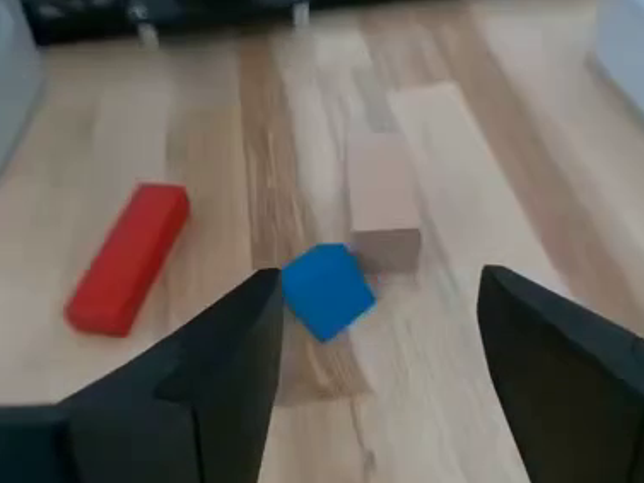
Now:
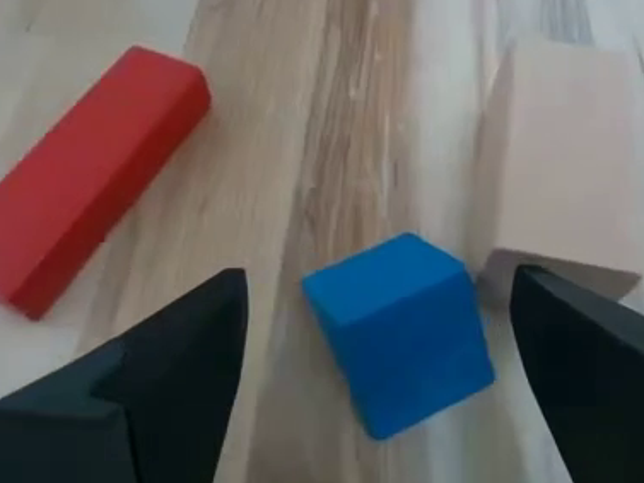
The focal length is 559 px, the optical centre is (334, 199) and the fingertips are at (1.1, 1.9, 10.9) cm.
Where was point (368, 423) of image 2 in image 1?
[318, 336]
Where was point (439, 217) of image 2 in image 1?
[331, 232]
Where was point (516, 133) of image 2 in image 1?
[358, 180]
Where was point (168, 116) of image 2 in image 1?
[171, 215]
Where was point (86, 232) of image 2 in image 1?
[142, 284]
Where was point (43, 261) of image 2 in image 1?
[124, 303]
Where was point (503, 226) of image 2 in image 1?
[358, 220]
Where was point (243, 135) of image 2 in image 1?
[213, 218]
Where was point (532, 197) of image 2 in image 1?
[370, 205]
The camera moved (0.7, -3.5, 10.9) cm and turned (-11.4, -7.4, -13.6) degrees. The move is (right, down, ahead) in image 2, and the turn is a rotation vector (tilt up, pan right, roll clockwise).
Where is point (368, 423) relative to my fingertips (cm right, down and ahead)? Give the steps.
In image 1: (318, 336)
Lens distortion: small
Without the rotation = (318, 336) rotated by (11.4, 7.4, 13.6) degrees = (371, 224)
Shift in y = 224 - 423 = -199 px
Pixels from centre = 224 - 199 = 25 px
Depth = (focal length · move down - pixels from centre · move ahead) / shift = (559 · (-3.5) - 25 · 10.9) / (-199) = (-1956.5 - 272.5) / (-199) = -2229 / (-199) = 11.2 cm
Right of the camera = (x - centre x) · depth / focal length = (368 - 334) · 11.2 / 559 = 0.7 cm
Down from the camera = (y - centre y) · depth / focal length = (423 - 199) · 11.2 / 559 = 4.5 cm
Offset = (right, down, depth) - fingertips = (0.7, 4.5, 11.2) - (1.1, 1.9, 10.9) = (-0.4, 2.6, 0.3) cm
If I closed now, would that point be between the fingertips? no
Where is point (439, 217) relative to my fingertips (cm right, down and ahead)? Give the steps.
In image 1: (331, 232)
Lens distortion: small
Without the rotation = (331, 232) rotated by (11.4, 7.4, 13.6) degrees = (409, 128)
Shift in y = 128 - 217 = -89 px
Pixels from centre = 128 - 199 = -71 px
Depth = (focal length · move down - pixels from centre · move ahead) / shift = (559 · (-3.5) - (-71) · 10.9) / (-89) = (-1956.5 - (-773.9)) / (-89) = -1182.6 / (-89) = 13.3 cm
Right of the camera = (x - centre x) · depth / focal length = (439 - 334) · 13.3 / 559 = 2.5 cm
Down from the camera = (y - centre y) · depth / focal length = (217 - 199) · 13.3 / 559 = 0.4 cm
Offset = (right, down, depth) - fingertips = (2.5, 0.4, 13.3) - (1.1, 1.9, 10.9) = (1.4, -1.5, 2.4) cm
If I closed now, would that point be between the fingertips? no
